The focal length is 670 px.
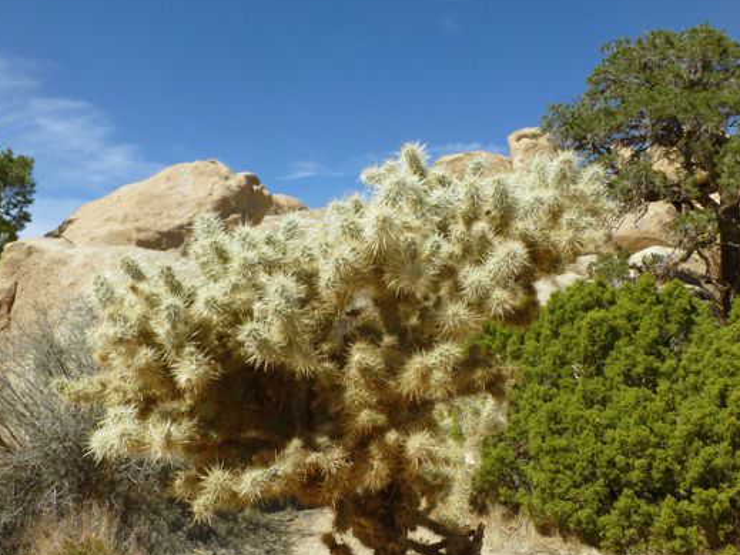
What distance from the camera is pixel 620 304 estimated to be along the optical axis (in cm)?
640

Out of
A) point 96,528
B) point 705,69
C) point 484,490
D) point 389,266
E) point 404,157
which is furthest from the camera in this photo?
point 705,69

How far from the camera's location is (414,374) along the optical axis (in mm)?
2423

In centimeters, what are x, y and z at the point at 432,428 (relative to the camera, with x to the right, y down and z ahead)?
(25, 59, 265)

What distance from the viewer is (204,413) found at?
2580 mm

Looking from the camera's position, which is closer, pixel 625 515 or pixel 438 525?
pixel 438 525

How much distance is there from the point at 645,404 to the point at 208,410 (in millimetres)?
4425

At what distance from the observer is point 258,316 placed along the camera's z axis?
2.39m

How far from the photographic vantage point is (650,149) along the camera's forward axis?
49.0 ft

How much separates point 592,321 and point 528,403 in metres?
1.02

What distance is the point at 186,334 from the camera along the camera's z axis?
8.13 feet

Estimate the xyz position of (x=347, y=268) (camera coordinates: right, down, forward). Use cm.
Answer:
(-8, -3, 240)

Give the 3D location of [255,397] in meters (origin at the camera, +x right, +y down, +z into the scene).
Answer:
(-0.48, 0.50, 2.81)

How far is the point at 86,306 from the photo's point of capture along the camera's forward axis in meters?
7.16

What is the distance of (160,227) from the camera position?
1252 centimetres

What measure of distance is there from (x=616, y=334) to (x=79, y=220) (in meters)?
11.3

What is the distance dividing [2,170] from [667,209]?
20876 millimetres

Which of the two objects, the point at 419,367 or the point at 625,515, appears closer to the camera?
the point at 419,367

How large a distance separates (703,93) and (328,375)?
14.1 m

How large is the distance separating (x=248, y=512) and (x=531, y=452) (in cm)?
288

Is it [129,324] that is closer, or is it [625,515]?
[129,324]

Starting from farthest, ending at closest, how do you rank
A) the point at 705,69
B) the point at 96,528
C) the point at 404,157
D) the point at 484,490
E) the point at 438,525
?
1. the point at 705,69
2. the point at 484,490
3. the point at 96,528
4. the point at 438,525
5. the point at 404,157

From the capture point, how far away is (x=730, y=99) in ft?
44.9
